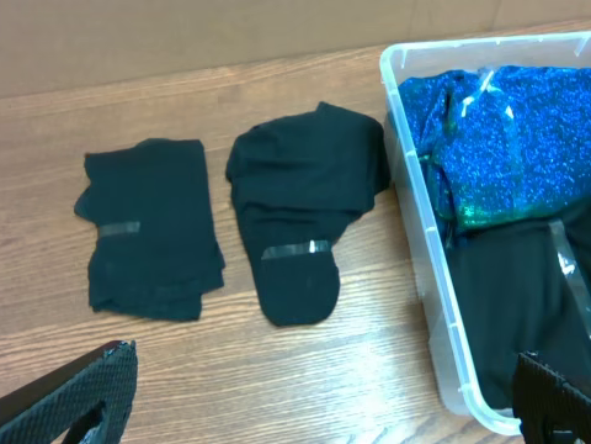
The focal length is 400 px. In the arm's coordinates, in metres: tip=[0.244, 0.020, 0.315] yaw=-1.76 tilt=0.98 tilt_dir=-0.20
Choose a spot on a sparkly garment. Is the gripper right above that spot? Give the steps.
Sparkly garment: pixel (511, 122)
Spot straight below the gripper: (323, 431)
Offset right in the image ≈ 0.180 m
Offset up in the image ≈ 0.258 m
Image right, in the arm's axes = (cos(yaw), sin(yaw)) = (cos(-1.76), sin(-1.76)) = (-0.188, -0.982)
Image up, in the arm's axes = (-sin(yaw), cos(yaw)) = (0.982, -0.188)
Move = offset right × image right + offset up × image up = 0.180 × (-0.188, -0.982) + 0.258 × (0.982, -0.188) = (0.220, -0.225) m
Target = tip + move = (0.244, 0.020) + (0.220, -0.225) = (0.464, -0.205) m
Length of the move = √(0.220² + (-0.225)²) = 0.315 m
Lined up (within 0.02 m)? 0.315 ≥ 0.02, so no
